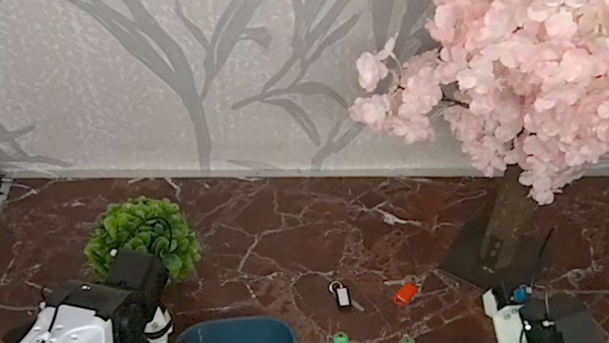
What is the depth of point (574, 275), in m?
1.100
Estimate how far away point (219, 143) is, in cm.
122.3
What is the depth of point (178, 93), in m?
1.145
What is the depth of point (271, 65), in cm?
110.5
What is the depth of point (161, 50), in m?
1.080
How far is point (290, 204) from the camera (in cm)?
119.6
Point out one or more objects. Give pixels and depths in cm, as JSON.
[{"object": "brown tree trunk", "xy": [498, 249], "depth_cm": 105.4}]
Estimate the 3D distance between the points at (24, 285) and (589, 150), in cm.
83.6
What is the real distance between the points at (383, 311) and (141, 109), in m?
0.526
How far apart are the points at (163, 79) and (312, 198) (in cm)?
32.0
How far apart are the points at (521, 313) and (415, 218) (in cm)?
49.6
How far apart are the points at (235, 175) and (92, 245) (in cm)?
34.2
